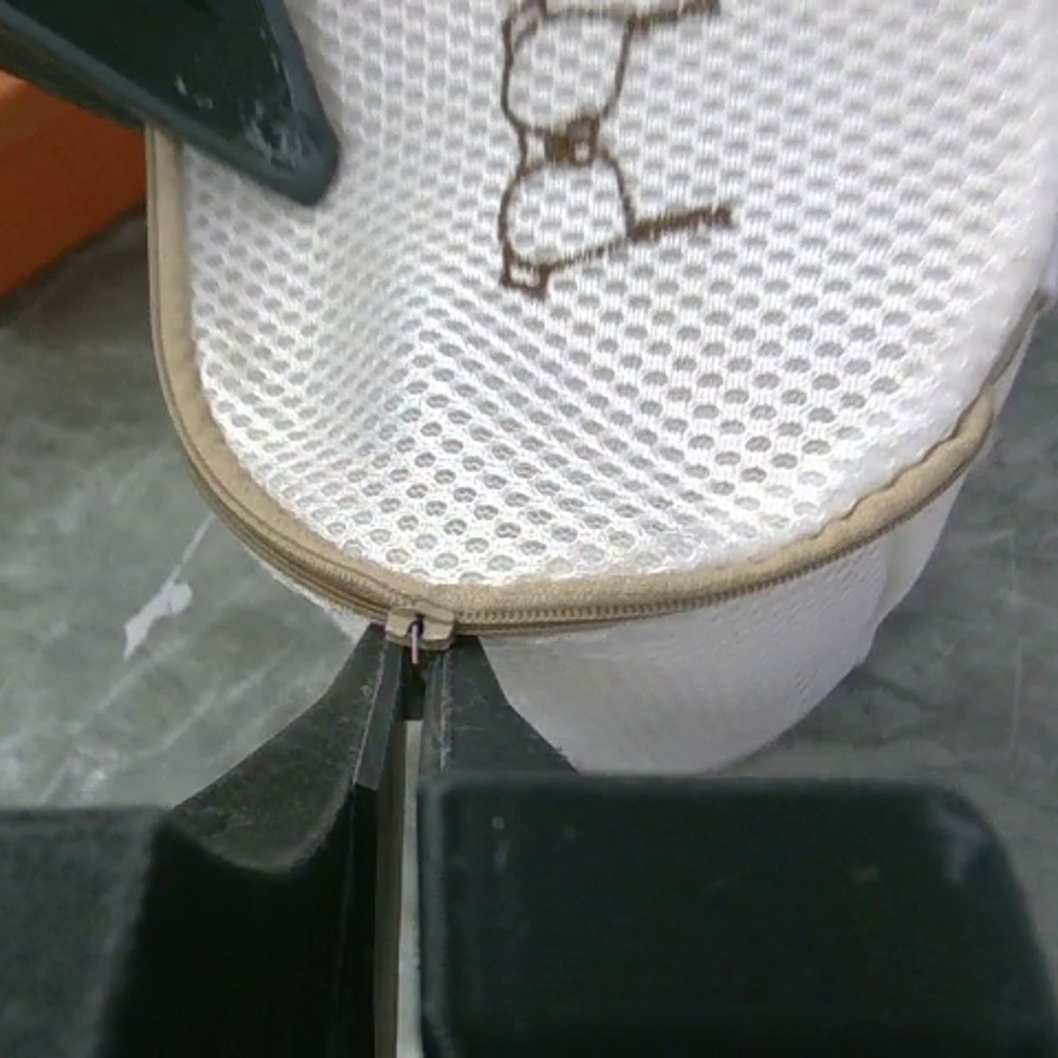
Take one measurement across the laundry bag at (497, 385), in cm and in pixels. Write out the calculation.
True size ≈ 13.0 cm
Opposite edges: (164, 385), (1008, 385)
Size in the image = 1008 − 164 = 844 px
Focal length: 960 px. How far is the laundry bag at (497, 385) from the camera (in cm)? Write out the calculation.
Depth = focal length × true size ÷ size in the image = 960 × 13.0 ÷ 844 = 14.8 cm
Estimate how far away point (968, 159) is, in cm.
13.9
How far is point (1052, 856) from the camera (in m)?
0.27
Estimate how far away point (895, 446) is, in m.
0.13
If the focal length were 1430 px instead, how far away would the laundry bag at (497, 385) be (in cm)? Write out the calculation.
Depth = focal length × true size ÷ size in the image = 1430 × 13.0 ÷ 844 = 22.0 cm
